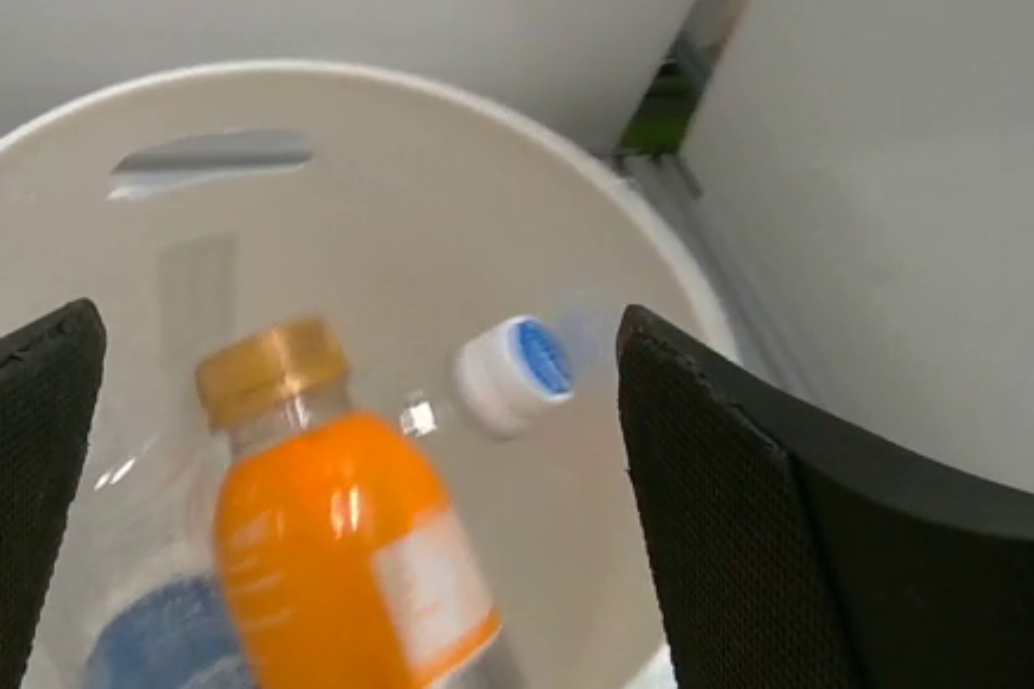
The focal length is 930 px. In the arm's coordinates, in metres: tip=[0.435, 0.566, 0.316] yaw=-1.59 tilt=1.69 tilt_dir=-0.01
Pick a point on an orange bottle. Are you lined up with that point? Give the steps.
Orange bottle: at (381, 657)
Spot straight below the gripper: (307, 574)
Offset right in the picture ≈ 0.018 m
Offset up in the picture ≈ -0.016 m
Picture right, in the arm's axes = (cos(yaw), sin(yaw)) = (cos(-1.59), sin(-1.59)) = (-0.019, -1.000)
Picture up, in the arm's axes = (-sin(yaw), cos(yaw)) = (1.000, -0.019)
Move = offset right × picture right + offset up × picture up = 0.018 × (-0.019, -1.000) + (-0.016) × (1.000, -0.019) = (-0.016, -0.018) m
Goal = tip + move = (0.435, 0.566) + (-0.016, -0.018) = (0.419, 0.548) m
Distance to move = √((-0.016)² + (-0.018)²) = 0.024 m
Lined up (within 0.02 m)? 0.024 ≥ 0.02, so no
